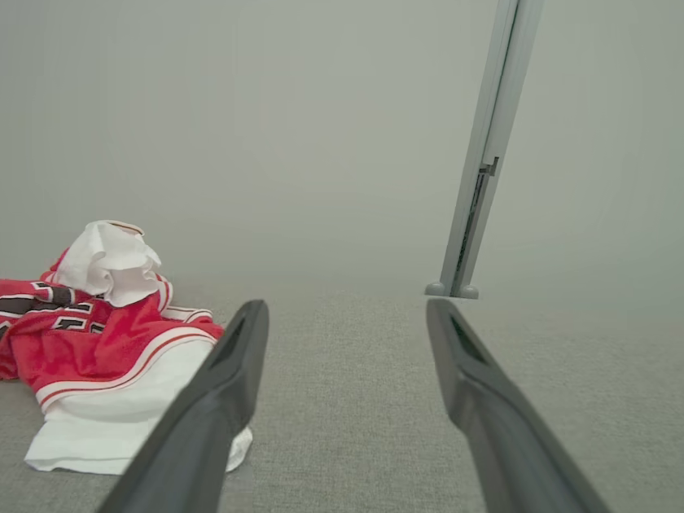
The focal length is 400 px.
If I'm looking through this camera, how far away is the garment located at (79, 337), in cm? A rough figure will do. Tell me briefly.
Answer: The depth at the garment located at (79, 337) is 30 centimeters.
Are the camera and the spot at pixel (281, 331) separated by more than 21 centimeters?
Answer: yep
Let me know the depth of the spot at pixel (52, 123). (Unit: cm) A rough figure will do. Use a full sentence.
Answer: Along the camera's viewing axis, the spot at pixel (52, 123) is 75 centimeters out.
